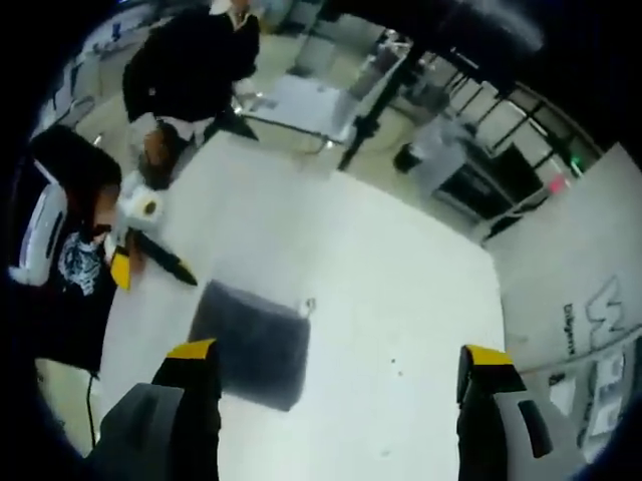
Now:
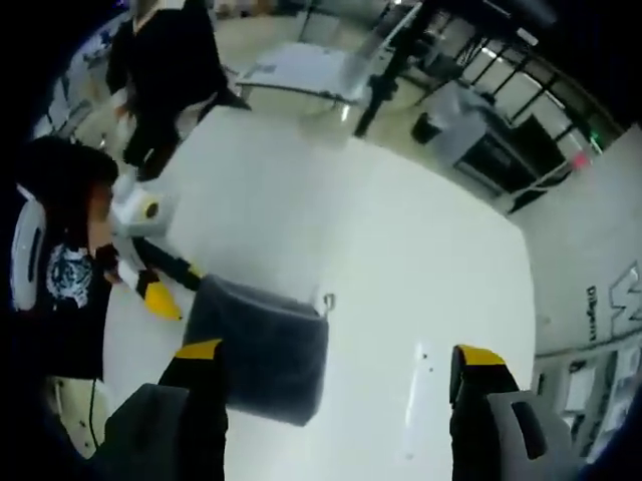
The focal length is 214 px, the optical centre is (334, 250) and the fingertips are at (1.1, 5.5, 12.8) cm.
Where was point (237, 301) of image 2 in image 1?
[231, 300]
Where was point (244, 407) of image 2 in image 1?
[234, 392]
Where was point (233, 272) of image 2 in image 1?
[226, 275]
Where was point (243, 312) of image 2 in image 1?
[236, 309]
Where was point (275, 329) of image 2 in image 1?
[263, 326]
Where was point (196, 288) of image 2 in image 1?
[191, 282]
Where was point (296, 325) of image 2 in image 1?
[282, 323]
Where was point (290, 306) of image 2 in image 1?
[277, 307]
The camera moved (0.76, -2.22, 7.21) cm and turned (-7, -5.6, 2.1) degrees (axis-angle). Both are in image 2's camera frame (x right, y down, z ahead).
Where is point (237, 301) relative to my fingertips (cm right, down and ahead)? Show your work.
Same point in image 1: (231, 300)
Lens distortion: small
Without the rotation = (231, 300) rotated by (7, 5.6, -2.1) degrees = (259, 275)
Shift in y = 275 - 301 = -26 px
Pixels from centre = 275 - 250 = 25 px
Depth = (focal length * move down - pixels from centre * move ahead) / shift = (214 * (-2.22) - 25 * 7.21) / (-26) = (-475.08 - 180.25) / (-26) = -655.33 / (-26) = 25.2 cm
Right of the camera ~ -12.6 cm
Down from the camera ~ 6.6 cm
Offset = (right, down, depth) - fingertips = (-12.6, 6.6, 25.2) - (1.1, 5.5, 12.8) = (-13.7, 1.1, 12.4) cm
Between the fingers? no
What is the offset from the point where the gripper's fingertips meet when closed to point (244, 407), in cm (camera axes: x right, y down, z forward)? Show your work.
Same point in image 1: (234, 392)
Lens distortion: too large to triangulate
Estimated depth ~ 20.4 cm
Right of the camera ~ -11.8 cm
Down from the camera ~ 20.6 cm
Offset = (right, down, depth) - fingertips = (-11.8, 20.6, 20.4) - (1.1, 5.5, 12.8) = (-12.9, 15.1, 7.6) cm
Between the fingers? no
